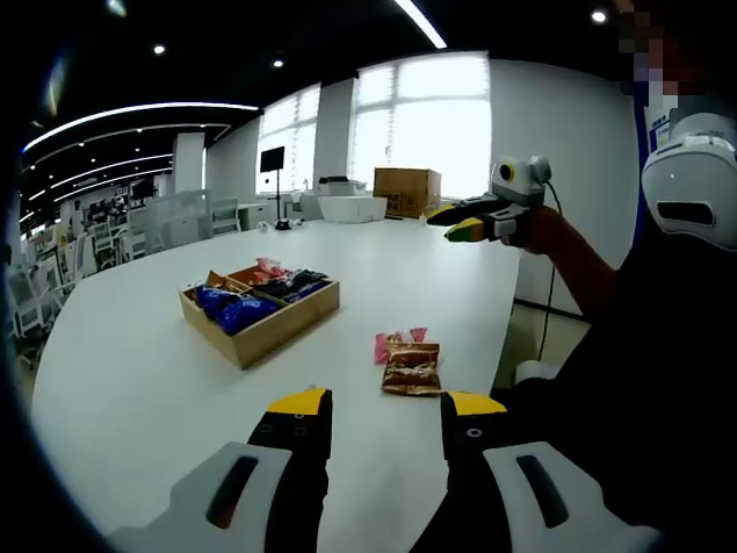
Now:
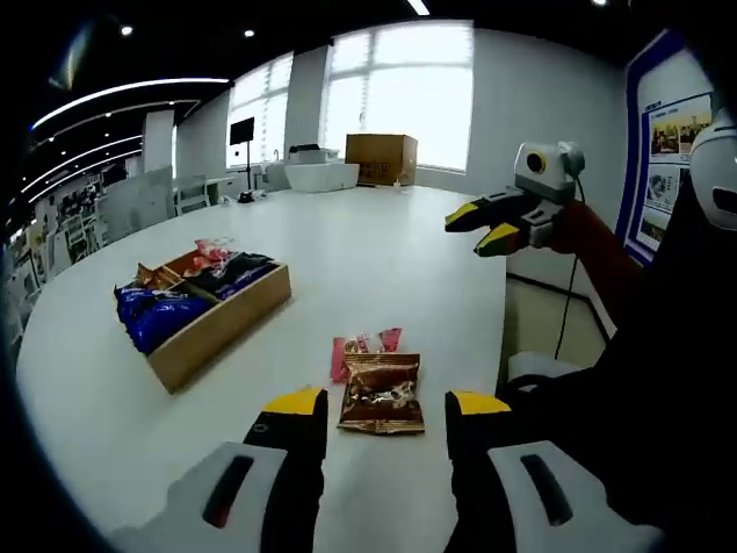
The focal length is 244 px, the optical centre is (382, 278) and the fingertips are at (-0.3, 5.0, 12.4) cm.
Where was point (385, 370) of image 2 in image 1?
[415, 353]
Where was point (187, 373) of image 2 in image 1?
[254, 358]
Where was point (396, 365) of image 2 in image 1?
[422, 350]
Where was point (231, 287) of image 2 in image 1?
[297, 294]
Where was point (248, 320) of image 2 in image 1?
[307, 322]
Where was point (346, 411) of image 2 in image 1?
[387, 379]
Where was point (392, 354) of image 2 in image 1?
[420, 343]
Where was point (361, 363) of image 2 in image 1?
[398, 348]
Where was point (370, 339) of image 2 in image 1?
[404, 334]
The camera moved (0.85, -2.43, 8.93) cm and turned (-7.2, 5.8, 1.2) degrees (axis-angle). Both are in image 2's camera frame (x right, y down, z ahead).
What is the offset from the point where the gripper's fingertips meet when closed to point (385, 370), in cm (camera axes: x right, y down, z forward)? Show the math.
Match in image 1: (415, 353)
Lens distortion: small
With the camera's turn undone = (415, 353) rotated by (7.2, -5.8, -1.2) degrees = (391, 320)
Disparity in y = 320 - 370 = -50 px
Pixels from centre = 320 - 278 = 42 px
Depth = (focal length · move down - pixels from centre · move ahead) / disparity = (244 · (-2.43) - 42 · 8.93) / (-50) = (-592.92 - 375.06) / (-50) = -967.98 / (-50) = 19.4 cm
Right of the camera ≈ 0.2 cm
Down from the camera ≈ 7.7 cm
From the fingertips = (right, down, depth) - fingertips = (0.2, 7.7, 19.4) - (-0.3, 5.0, 12.4) = (0.5, 2.7, 7.0) cm
Is that point where the fingertips would close? no
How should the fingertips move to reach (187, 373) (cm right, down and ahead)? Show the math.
Match in image 1: (254, 358)
Lens distortion: too large to triangulate
Depth ≈ 16.0 cm
Right of the camera ≈ -18.3 cm
Down from the camera ≈ 8.9 cm
From the fingertips = (right, down, depth) - fingertips = (-18.3, 8.9, 16.0) - (-0.3, 5.0, 12.4) = (-18.0, 3.9, 3.6) cm
Is that point where the fingertips would close? no
